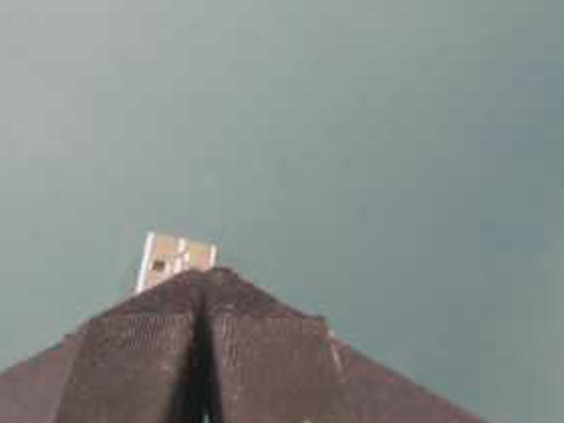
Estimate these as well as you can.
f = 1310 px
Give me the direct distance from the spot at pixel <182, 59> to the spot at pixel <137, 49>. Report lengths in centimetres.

0.8 centimetres

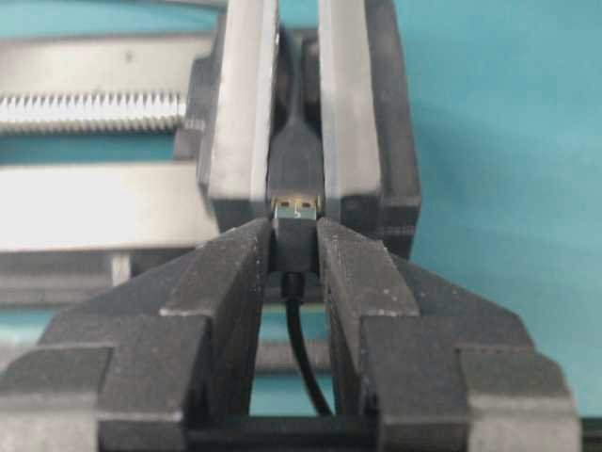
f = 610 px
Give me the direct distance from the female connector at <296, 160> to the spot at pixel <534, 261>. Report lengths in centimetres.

10.0 centimetres

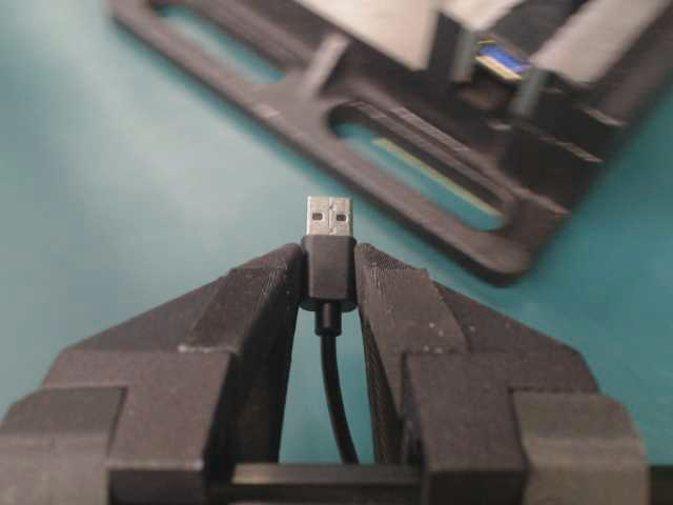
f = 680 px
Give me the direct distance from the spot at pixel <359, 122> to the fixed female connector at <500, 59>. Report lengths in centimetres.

6.1 centimetres

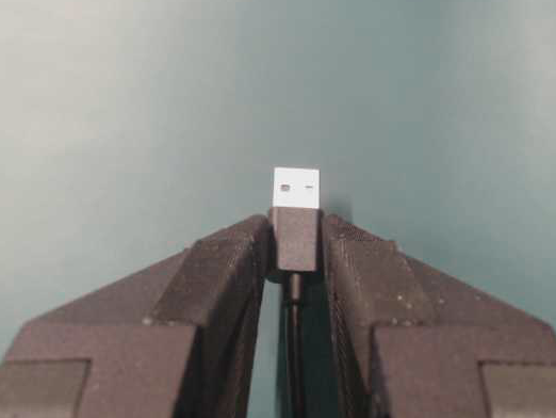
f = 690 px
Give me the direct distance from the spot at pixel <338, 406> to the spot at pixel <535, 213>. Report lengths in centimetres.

6.6 centimetres

